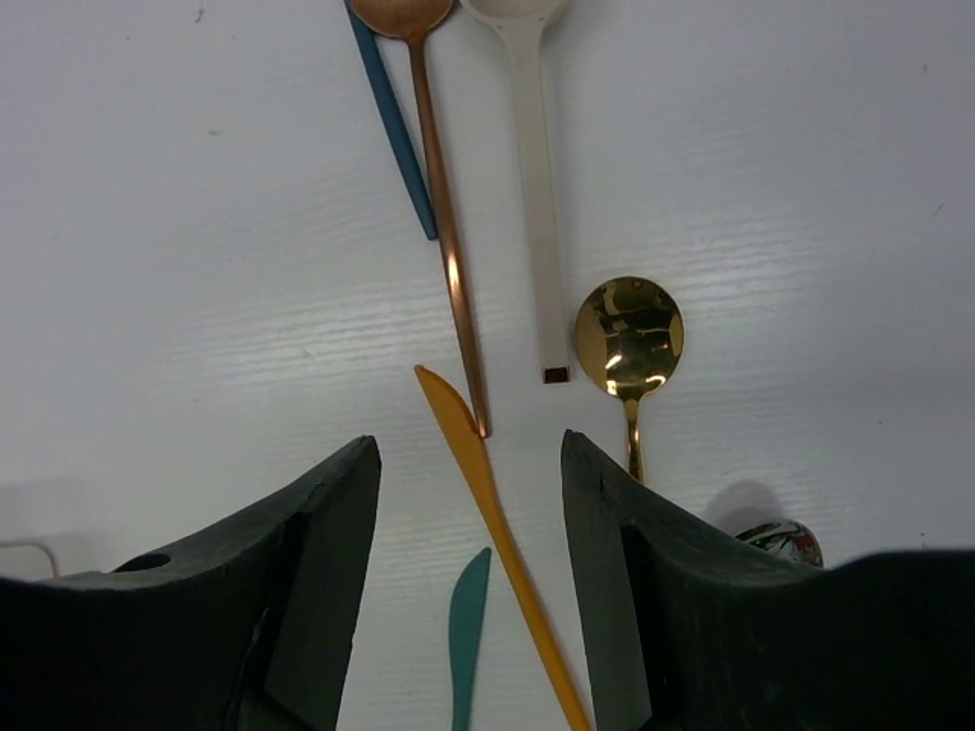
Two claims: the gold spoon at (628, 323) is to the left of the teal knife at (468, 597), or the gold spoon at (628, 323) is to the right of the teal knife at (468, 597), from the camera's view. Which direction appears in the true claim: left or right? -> Right
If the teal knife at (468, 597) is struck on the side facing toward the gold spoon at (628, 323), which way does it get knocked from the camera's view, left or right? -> Left
